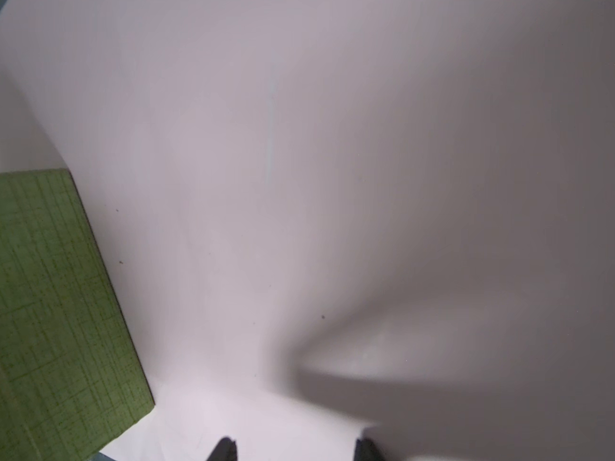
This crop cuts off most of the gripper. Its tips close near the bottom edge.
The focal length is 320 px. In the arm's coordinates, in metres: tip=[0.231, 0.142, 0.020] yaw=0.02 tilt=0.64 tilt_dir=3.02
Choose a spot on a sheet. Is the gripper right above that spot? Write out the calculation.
Sheet: at (354, 183)
Spot straight below the gripper: (322, 418)
Offset right in the image ≈ 0.007 m
Offset up in the image ≈ 0.073 m
Image right, in the arm's axes = (cos(yaw), sin(yaw)) = (cos(0.02), sin(0.02)) = (1.000, 0.020)
Image up, in the arm's axes = (-sin(yaw), cos(yaw)) = (-0.020, 1.000)
Move = offset right × image right + offset up × image up = 0.007 × (1.000, 0.020) + 0.073 × (-0.020, 1.000) = (0.006, 0.073) m
New position = tip + move = (0.231, 0.142) + (0.006, 0.073) = (0.237, 0.215) m
Length of the move = √(0.006² + 0.073²) = 0.073 m
Lined up (within 0.02 m)? 0.073 ≥ 0.02, so no
